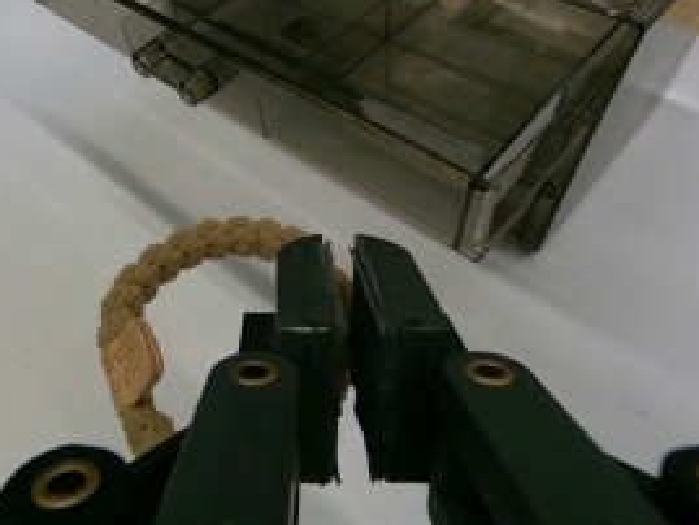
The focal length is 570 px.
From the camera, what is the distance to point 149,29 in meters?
0.182

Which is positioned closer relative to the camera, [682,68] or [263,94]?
[263,94]

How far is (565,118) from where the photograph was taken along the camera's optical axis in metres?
0.167

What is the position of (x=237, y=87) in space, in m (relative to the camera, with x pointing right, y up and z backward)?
(-0.035, 0.054, -0.171)

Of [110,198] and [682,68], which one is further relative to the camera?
[682,68]

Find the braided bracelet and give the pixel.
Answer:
[170,274]

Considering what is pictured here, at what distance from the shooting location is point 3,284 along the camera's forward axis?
0.228m

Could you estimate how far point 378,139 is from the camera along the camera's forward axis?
143 millimetres

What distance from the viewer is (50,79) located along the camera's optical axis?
12.28 inches

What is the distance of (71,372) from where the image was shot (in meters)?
0.205

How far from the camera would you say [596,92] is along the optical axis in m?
0.175

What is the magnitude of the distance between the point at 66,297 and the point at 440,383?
0.653ft

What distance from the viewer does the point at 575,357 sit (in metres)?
0.215

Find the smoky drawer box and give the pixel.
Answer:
(417, 50)

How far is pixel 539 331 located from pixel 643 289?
0.155ft

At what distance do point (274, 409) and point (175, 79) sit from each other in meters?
0.145

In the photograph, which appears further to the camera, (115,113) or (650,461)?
(115,113)

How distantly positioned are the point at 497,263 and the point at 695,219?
0.089 meters

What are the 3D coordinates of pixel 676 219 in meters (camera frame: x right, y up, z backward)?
(0.138, 0.019, -0.254)
